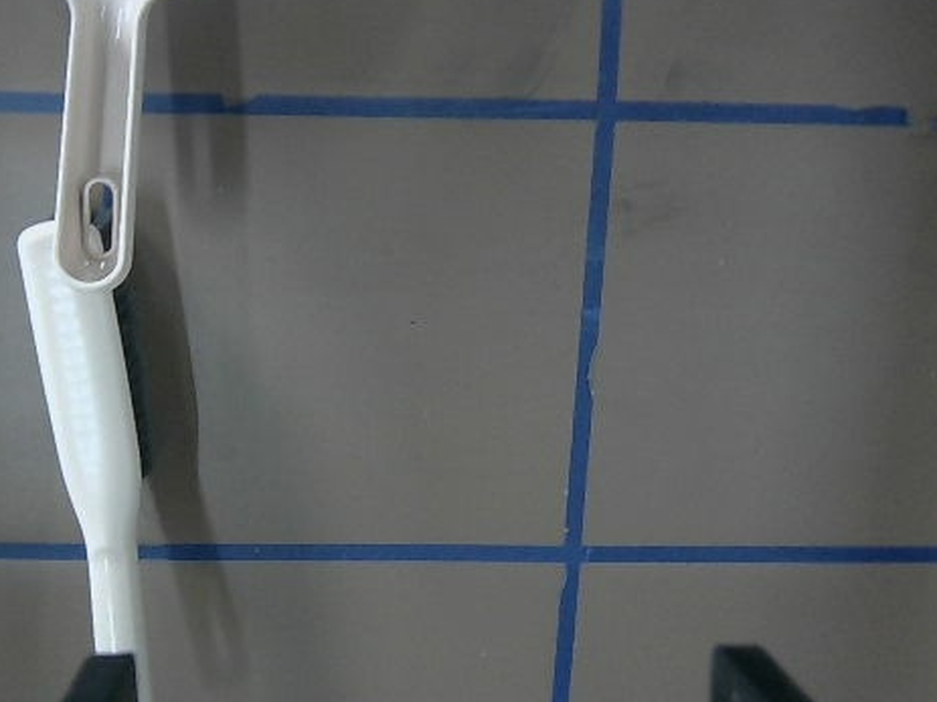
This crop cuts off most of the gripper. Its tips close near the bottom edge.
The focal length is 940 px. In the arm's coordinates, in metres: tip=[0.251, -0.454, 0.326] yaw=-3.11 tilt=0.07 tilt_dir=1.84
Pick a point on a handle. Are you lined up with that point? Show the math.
Handle: pixel (106, 47)
Spot straight below the gripper: (364, 340)
Gap right in the image ≈ -0.107 m
Gap up in the image ≈ 0.138 m
Image right, in the arm's axes = (cos(yaw), sin(yaw)) = (cos(-3.11), sin(-3.11)) = (-1.000, -0.032)
Image up, in the arm's axes = (-sin(yaw), cos(yaw)) = (0.032, -1.000)
Move = gap right × image right + gap up × image up = -0.107 × (-1.000, -0.032) + 0.138 × (0.032, -1.000) = (0.111, -0.135) m
Goal = tip + move = (0.251, -0.454) + (0.111, -0.135) = (0.362, -0.589) m
Distance to move = √(0.111² + (-0.135)²) = 0.175 m
Lined up (within 0.02 m)? 0.175 ≥ 0.02, so no
